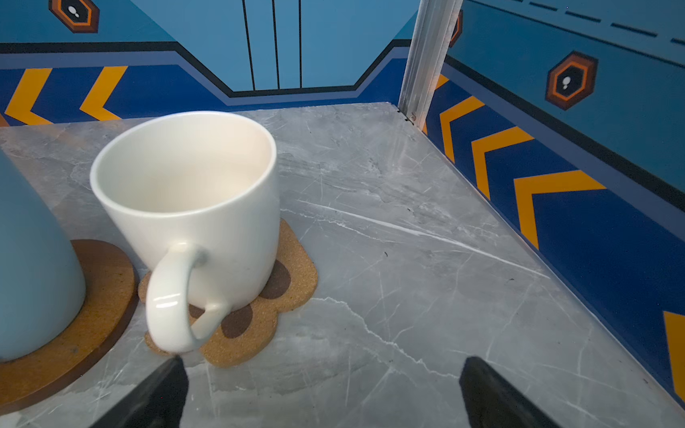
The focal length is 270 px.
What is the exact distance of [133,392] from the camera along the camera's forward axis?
2.84 inches

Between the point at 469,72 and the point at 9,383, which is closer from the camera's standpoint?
the point at 9,383

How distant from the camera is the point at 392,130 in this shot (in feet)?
1.287

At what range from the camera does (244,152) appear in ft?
0.528

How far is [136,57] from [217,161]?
0.986ft

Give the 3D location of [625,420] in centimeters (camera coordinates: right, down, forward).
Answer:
(17.0, 11.6, 17.2)

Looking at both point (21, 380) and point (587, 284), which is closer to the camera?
point (21, 380)

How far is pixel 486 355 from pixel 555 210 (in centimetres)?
19.1

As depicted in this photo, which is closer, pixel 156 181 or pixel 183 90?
pixel 156 181

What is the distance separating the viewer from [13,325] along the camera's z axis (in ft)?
0.423

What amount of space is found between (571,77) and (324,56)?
11.83 inches

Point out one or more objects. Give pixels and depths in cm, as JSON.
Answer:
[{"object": "round brown coaster", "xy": [88, 317], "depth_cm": 16.5}, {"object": "tan paw-shaped coaster", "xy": [259, 317], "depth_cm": 18.1}]

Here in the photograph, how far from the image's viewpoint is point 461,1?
1.243ft

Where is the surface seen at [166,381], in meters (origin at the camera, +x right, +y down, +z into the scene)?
(-0.054, 0.048, 0.080)

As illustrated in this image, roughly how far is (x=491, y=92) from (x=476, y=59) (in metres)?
0.051

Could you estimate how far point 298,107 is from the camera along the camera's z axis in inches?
16.42

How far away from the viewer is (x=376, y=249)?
24.1 cm

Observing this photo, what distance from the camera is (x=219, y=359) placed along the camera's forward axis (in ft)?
0.531
